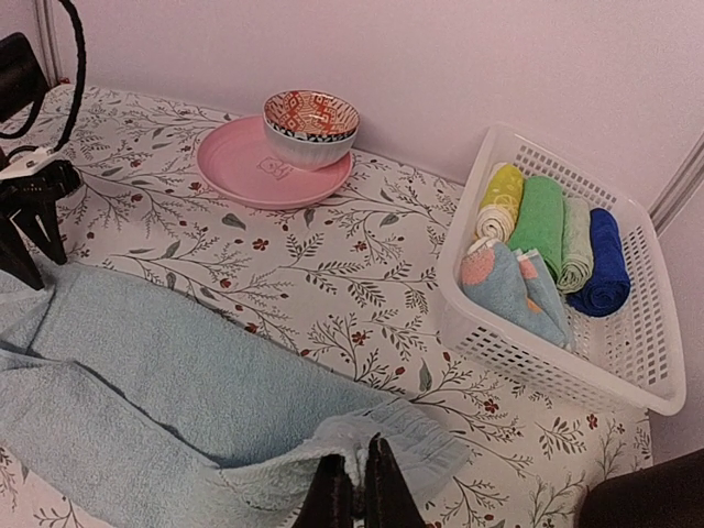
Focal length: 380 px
[request] Which of the spot at [97, 426] and the spot at [244, 246] is the camera farther from? Reply in plain English.
[reply] Comparing the spot at [244, 246] and the spot at [97, 426], the more distant object is the spot at [244, 246].
[request] Is the spot at [230, 505] at a shallower depth than the spot at [457, 199]? Answer yes or no.
[reply] Yes
[request] How far from the camera would you say the spot at [480, 287] is? Reply in plain English.
[reply] In camera coordinates, the spot at [480, 287] has a depth of 34.1 centimeters.
